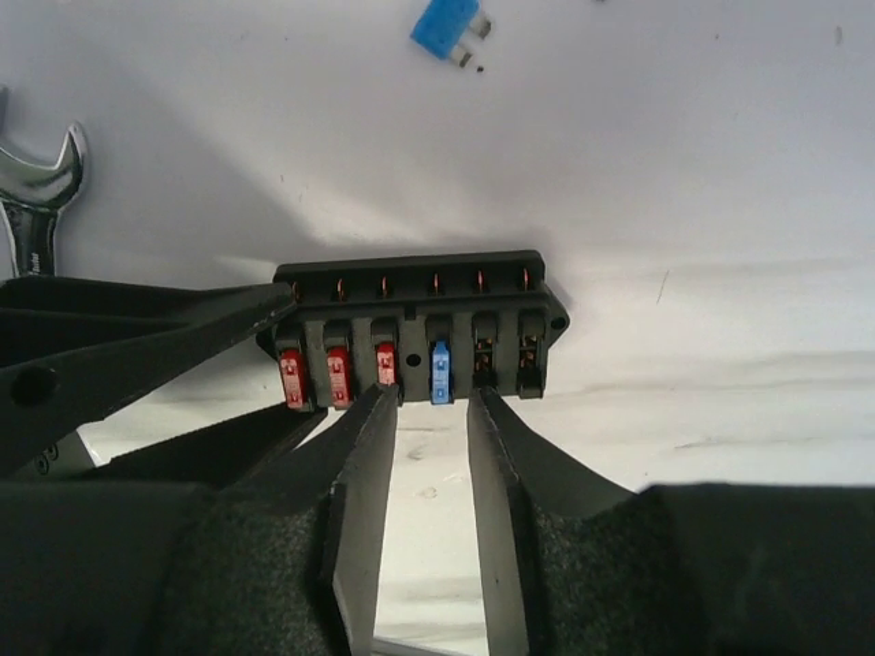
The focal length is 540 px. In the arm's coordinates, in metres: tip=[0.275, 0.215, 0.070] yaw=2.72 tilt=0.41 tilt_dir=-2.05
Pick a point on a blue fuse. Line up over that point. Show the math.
Blue fuse: pixel (442, 397)
Going straight down, the gripper lands at: (422, 346)
Error right in the image ≈ 0.006 m
Error up in the image ≈ -0.017 m
Image right, in the arm's axes = (cos(yaw), sin(yaw)) = (cos(2.72), sin(2.72)) = (-0.912, 0.409)
Image up, in the arm's axes = (-sin(yaw), cos(yaw)) = (-0.409, -0.912)
Move = error right × image right + error up × image up = 0.006 × (-0.912, 0.409) + (-0.017) × (-0.409, -0.912) = (0.001, 0.018) m
Target = tip + move = (0.275, 0.215) + (0.001, 0.018) = (0.276, 0.233) m
Length of the move = √(0.001² + 0.018²) = 0.018 m
Lined up before moving (within 0.02 m)? 0.018 < 0.02, so yes
